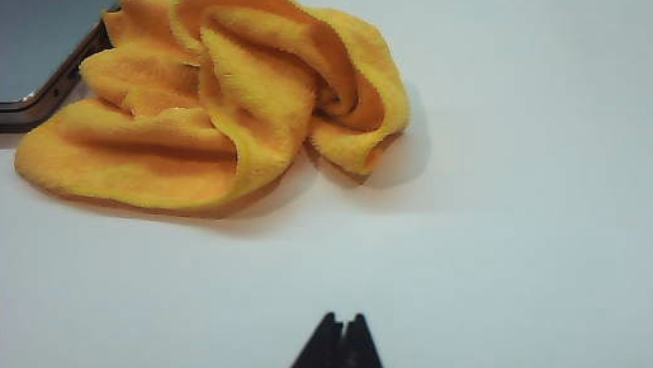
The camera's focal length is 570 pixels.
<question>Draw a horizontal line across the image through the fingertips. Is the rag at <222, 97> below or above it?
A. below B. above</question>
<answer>B</answer>
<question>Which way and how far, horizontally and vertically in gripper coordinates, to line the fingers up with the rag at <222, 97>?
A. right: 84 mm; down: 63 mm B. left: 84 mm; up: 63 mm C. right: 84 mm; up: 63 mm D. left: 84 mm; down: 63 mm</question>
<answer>D</answer>
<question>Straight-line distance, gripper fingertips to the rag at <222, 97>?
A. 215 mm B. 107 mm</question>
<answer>A</answer>
